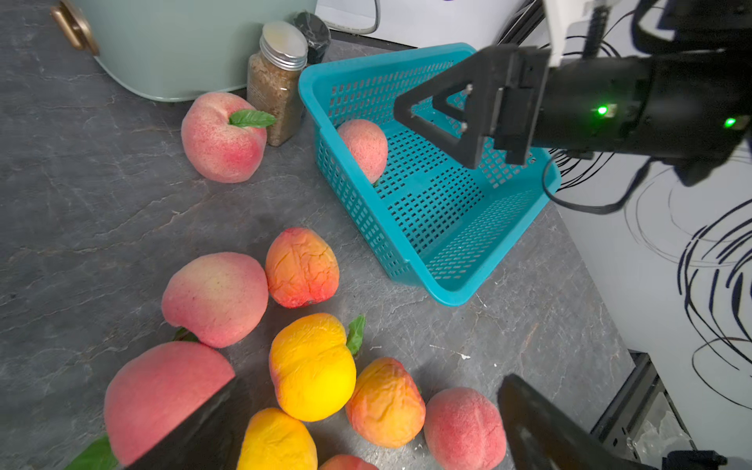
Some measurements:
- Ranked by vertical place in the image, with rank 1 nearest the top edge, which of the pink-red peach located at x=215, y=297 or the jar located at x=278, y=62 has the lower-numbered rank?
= the jar
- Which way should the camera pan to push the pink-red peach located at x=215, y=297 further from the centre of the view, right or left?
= right
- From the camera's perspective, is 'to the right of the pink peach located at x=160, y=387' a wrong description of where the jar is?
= no
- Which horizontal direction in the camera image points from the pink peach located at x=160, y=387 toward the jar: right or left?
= right
